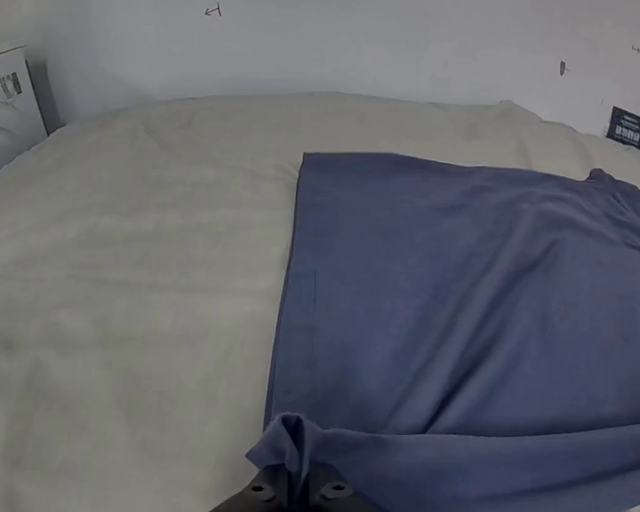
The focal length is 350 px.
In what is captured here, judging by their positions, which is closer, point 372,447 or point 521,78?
point 372,447

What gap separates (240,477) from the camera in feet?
0.500

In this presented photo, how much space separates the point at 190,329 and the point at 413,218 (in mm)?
210

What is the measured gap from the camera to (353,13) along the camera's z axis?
31.93 inches

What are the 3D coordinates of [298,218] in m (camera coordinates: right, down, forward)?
(-0.019, -0.035, 0.327)

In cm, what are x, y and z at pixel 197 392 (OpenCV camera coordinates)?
(-7.3, 8.0, 19.2)

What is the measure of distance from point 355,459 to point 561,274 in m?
0.242

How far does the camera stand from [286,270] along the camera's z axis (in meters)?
0.278

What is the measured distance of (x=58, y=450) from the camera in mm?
150

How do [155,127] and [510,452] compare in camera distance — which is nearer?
[510,452]

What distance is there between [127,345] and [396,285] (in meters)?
0.196

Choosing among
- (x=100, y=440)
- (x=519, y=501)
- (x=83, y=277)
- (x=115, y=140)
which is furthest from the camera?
(x=115, y=140)

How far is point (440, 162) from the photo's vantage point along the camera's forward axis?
0.429 meters

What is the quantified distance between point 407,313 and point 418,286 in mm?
29

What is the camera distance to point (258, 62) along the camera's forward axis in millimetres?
904

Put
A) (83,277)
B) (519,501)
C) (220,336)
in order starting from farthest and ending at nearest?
1. (83,277)
2. (220,336)
3. (519,501)

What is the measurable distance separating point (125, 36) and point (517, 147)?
42.39 inches

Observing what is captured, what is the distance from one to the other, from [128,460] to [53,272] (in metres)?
0.224

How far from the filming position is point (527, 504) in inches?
4.93

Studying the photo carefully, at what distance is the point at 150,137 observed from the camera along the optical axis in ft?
1.900

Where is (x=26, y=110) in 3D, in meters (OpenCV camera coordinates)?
(-0.877, -0.495, 0.791)

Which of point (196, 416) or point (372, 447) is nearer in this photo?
point (372, 447)

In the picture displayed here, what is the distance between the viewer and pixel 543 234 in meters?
0.301
